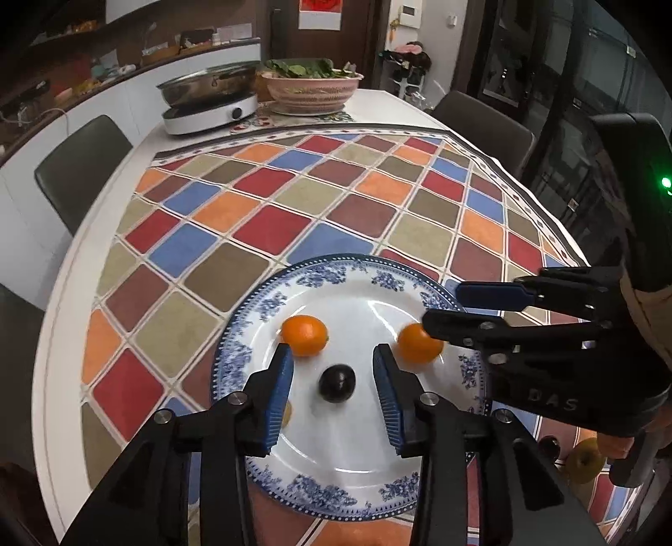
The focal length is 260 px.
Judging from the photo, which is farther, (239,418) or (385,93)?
(385,93)

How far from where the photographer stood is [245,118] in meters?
0.520

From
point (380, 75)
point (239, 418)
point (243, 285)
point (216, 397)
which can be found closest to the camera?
point (239, 418)

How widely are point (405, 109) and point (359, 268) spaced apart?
717 mm

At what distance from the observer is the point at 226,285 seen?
23.0 centimetres

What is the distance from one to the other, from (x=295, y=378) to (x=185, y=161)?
435 mm

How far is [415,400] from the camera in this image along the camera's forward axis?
0.077m

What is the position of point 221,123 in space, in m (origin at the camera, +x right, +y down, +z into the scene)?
(-0.246, -0.355, 0.446)

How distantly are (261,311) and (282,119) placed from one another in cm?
52.2

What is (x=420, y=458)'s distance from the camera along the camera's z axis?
0.146m

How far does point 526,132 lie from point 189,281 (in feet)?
2.559

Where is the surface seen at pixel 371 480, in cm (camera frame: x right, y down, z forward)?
(2.6, 13.1, 13.6)

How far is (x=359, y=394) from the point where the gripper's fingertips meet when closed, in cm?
6.8

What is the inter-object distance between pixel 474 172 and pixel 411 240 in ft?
0.960

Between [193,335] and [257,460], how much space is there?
0.118 meters

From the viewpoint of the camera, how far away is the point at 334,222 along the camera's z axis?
0.945 feet

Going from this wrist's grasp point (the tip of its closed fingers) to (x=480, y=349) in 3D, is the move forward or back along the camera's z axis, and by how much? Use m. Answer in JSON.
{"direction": "back", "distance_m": 0.030}

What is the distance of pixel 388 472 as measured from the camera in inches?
5.55

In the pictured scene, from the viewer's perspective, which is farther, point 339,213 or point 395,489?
point 339,213

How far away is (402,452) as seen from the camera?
0.207 feet

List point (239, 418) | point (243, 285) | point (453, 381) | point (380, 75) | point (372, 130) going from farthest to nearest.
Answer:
point (380, 75), point (372, 130), point (243, 285), point (453, 381), point (239, 418)

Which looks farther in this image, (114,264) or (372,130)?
(372,130)

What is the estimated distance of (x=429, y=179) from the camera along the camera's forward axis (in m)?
0.371

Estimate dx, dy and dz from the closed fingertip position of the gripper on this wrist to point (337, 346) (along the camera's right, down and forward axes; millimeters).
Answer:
(4, 13, 68)

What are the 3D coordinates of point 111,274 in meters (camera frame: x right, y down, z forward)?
(-0.268, -0.014, 0.227)

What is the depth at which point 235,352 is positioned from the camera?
0.594 feet

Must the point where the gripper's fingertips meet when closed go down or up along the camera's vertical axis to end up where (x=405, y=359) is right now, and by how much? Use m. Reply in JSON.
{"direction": "down", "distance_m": 0.023}
